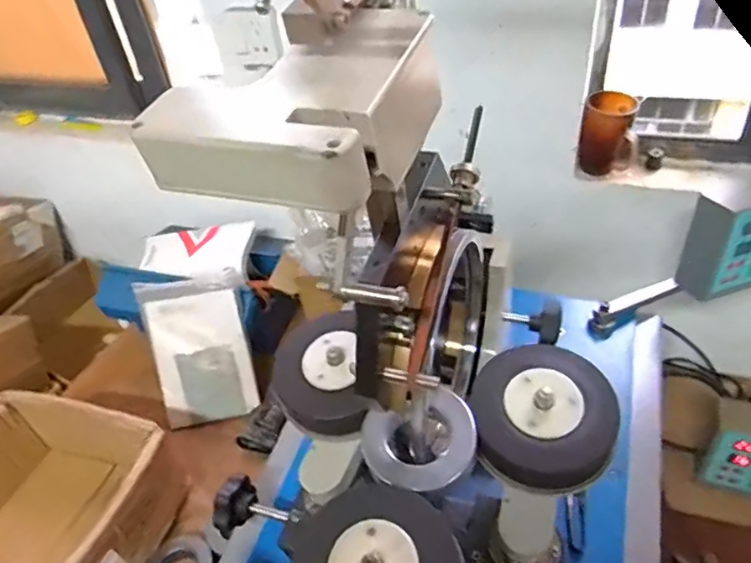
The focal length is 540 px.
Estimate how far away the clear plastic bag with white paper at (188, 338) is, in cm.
104.6
